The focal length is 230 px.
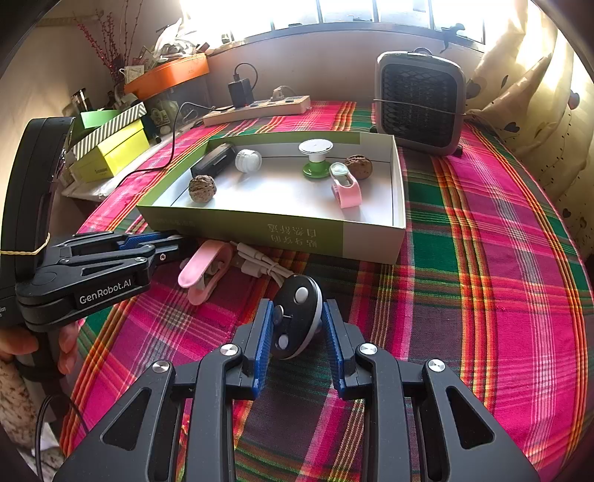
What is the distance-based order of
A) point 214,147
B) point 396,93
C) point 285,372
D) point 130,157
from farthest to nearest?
1. point 130,157
2. point 214,147
3. point 396,93
4. point 285,372

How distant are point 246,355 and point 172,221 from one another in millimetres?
159

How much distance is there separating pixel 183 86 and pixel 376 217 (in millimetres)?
668

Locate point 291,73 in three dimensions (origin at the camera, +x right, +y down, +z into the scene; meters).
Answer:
(-0.009, -0.473, 0.485)

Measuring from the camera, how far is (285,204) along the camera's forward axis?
0.21 metres

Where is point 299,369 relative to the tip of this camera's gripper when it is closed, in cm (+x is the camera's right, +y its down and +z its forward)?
(0.1, 3.0, -1.6)

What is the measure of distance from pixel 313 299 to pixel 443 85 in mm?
267

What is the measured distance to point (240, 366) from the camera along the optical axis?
7.4 cm

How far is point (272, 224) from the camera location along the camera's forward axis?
15.1 centimetres

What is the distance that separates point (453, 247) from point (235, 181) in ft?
0.75

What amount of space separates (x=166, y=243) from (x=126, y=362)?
9.9 centimetres

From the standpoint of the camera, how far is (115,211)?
275 mm

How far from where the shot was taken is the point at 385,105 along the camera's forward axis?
227 mm

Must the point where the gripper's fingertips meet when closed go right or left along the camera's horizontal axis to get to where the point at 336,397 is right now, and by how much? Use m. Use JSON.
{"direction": "right", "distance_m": 0.020}

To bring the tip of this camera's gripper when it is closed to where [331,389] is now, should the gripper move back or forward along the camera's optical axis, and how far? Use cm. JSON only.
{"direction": "back", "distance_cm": 2.6}

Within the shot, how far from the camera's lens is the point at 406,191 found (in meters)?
0.20

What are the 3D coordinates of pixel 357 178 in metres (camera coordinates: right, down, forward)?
(0.059, -0.066, 0.205)

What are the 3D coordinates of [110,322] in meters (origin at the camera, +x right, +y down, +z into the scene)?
(-0.164, 0.066, 0.146)

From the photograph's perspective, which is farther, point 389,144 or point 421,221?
point 389,144

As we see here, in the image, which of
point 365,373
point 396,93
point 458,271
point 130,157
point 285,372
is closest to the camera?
point 365,373

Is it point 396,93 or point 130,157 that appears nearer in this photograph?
point 396,93

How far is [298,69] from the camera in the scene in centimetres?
47.1

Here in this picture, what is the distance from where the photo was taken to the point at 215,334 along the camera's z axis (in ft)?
0.44

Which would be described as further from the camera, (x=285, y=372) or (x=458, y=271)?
(x=458, y=271)

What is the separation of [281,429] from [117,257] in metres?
0.13

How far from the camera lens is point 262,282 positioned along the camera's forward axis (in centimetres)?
15.5

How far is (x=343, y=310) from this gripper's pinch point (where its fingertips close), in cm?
2.9
